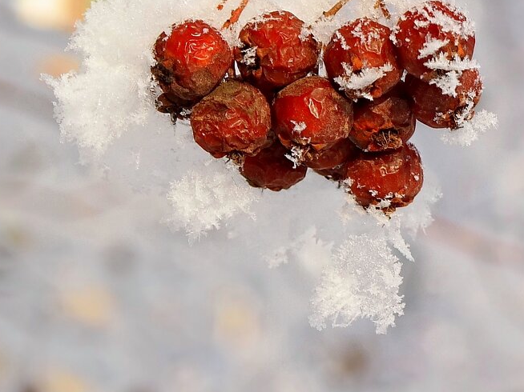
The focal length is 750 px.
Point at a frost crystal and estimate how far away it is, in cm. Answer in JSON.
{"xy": [359, 286], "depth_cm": 9.0}
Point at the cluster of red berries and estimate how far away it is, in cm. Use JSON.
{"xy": [314, 107], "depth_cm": 7.2}
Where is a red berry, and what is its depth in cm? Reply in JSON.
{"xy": [432, 37], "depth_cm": 7.2}
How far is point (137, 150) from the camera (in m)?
0.094
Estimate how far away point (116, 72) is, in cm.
8.5
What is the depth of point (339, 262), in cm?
9.2
